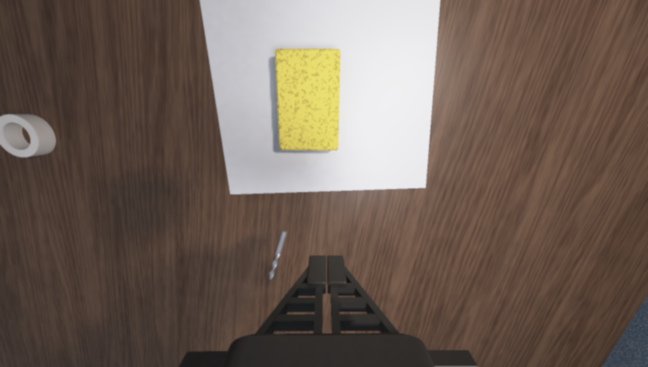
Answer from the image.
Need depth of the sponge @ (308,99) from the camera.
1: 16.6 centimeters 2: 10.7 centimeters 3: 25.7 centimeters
3
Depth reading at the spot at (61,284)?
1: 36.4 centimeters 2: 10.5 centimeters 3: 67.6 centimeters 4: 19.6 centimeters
1
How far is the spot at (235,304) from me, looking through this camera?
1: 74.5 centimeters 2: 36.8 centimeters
2
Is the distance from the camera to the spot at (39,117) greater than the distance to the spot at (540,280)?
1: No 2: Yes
1
